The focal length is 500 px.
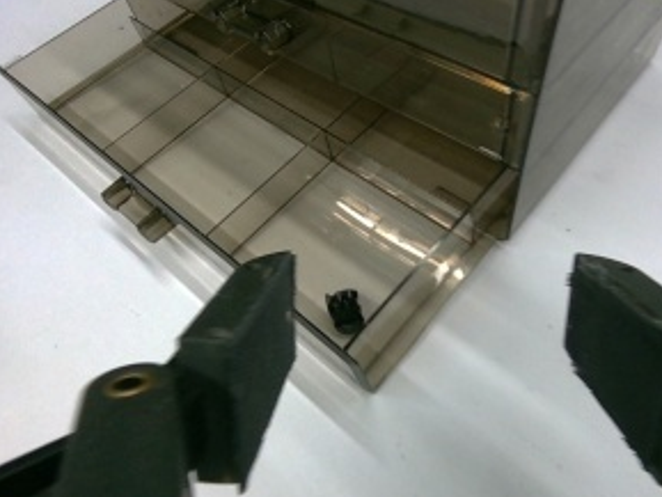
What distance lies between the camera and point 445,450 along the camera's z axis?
0.145 meters

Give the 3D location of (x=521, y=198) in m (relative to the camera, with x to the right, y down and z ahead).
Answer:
(0.063, -0.017, 0.159)

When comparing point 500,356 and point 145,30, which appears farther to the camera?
point 145,30

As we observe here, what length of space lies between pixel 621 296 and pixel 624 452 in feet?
0.302

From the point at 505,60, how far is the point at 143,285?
0.498 feet

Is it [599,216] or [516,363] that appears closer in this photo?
[516,363]

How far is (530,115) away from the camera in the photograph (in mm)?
128

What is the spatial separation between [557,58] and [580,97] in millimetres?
42

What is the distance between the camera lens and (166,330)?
0.186 meters

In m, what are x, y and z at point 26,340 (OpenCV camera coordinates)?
(-0.111, 0.034, 0.195)

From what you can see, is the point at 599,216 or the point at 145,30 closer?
the point at 599,216

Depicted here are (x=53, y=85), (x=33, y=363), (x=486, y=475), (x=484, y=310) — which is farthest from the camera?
(x=53, y=85)

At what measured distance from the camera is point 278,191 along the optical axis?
0.212 meters

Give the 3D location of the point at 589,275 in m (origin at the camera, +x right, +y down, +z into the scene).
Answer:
(0.043, 0.005, 0.077)

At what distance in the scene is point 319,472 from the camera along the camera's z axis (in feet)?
0.489

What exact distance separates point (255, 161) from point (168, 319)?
7.8 cm

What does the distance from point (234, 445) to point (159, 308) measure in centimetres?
13.6

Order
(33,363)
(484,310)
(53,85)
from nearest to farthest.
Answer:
(484,310)
(33,363)
(53,85)

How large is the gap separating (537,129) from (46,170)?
0.716 ft

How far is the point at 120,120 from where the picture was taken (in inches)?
10.07

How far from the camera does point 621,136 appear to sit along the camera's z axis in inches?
7.76

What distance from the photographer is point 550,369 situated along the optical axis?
151 mm

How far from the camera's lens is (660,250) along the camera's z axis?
0.545 feet
